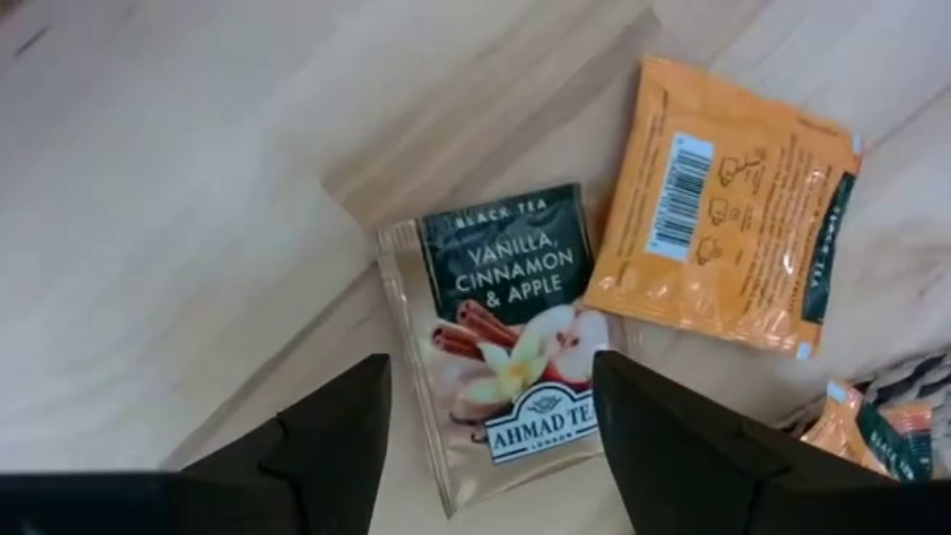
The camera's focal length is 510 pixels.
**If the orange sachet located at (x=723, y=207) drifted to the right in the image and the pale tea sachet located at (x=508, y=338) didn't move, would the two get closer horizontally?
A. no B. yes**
A.

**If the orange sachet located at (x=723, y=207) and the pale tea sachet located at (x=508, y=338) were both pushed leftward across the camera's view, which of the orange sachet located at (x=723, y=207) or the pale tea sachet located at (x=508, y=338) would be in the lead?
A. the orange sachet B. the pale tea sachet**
B.

